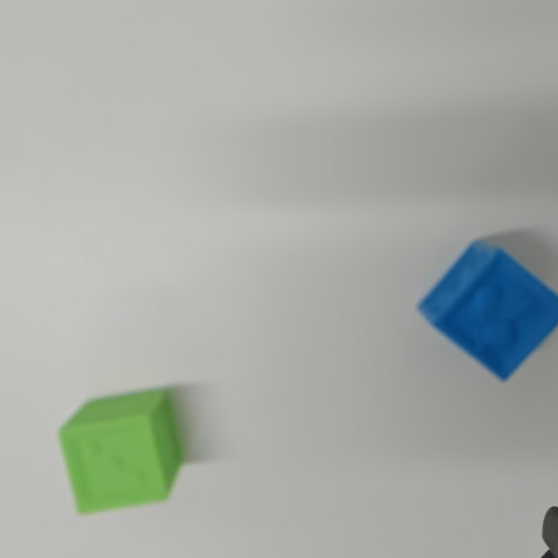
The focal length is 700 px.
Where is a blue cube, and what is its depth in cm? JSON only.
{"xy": [490, 305], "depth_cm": 39.0}
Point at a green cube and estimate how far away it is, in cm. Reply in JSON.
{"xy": [121, 445], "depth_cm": 41.3}
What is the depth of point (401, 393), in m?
0.454
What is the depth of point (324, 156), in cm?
42.5
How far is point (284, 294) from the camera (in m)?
0.443
